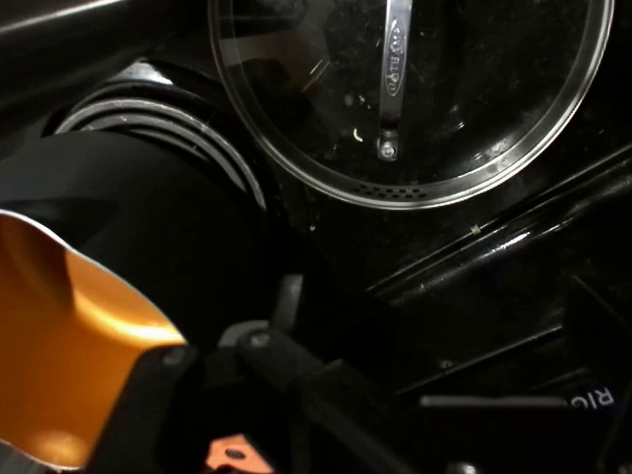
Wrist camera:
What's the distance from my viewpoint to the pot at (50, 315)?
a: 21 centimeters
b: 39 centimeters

b

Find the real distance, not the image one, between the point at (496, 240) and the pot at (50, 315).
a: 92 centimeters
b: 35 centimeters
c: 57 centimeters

b

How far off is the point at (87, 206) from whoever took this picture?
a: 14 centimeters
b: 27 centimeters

b

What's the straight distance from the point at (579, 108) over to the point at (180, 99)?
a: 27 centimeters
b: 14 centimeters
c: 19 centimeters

a

